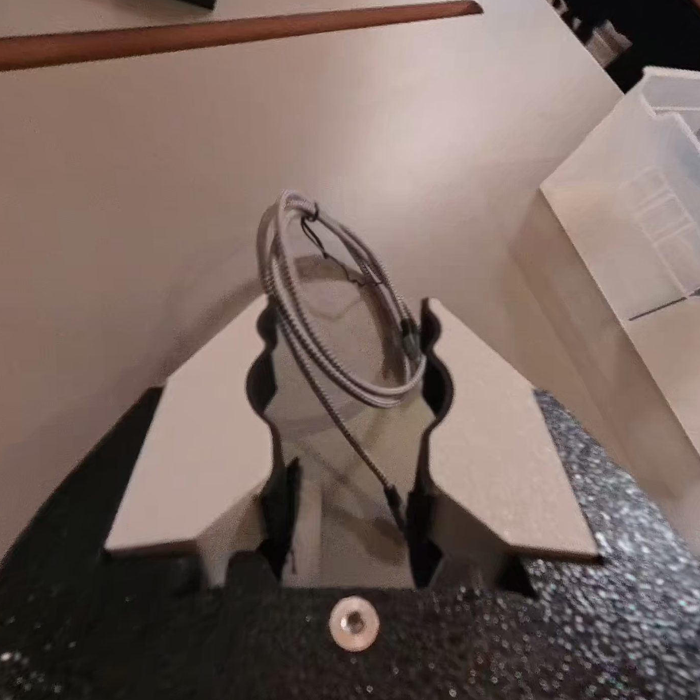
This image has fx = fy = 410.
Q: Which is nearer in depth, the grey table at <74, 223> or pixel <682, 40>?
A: grey table at <74, 223>
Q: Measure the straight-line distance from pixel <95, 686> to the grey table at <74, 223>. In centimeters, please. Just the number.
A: 19.4
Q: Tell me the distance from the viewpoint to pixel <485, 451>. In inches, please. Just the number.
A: 3.1
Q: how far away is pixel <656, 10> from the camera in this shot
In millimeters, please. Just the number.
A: 1344
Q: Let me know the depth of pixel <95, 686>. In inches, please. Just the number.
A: 1.8
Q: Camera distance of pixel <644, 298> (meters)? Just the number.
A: 0.305
